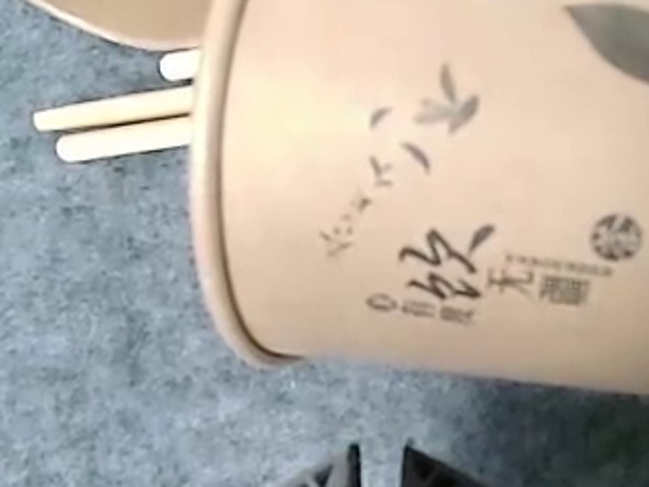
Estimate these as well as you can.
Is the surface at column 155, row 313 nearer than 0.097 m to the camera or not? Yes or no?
No.
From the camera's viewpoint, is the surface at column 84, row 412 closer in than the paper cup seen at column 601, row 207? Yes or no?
No.
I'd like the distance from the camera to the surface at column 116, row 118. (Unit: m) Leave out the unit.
0.188
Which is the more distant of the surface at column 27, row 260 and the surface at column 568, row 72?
surface at column 27, row 260
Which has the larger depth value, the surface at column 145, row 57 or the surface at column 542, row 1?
surface at column 145, row 57
